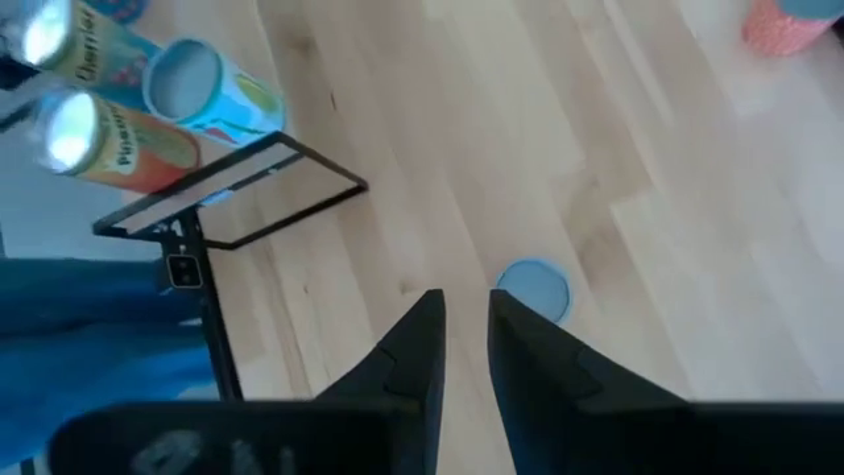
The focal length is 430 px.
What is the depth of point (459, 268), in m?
0.464
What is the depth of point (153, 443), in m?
0.034
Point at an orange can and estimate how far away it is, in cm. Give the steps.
Position in the image: (107, 144)
Edge pixels: (99, 181), (127, 109)
Size in pixels = √((127 - 99)² + (181 - 109)²) = 77 px
Physical size ≈ 6.0 cm
Depth = focal length × physical size / size in pixels = 430 × 6.0 / 77 = 33.5 cm
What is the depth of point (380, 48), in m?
0.526
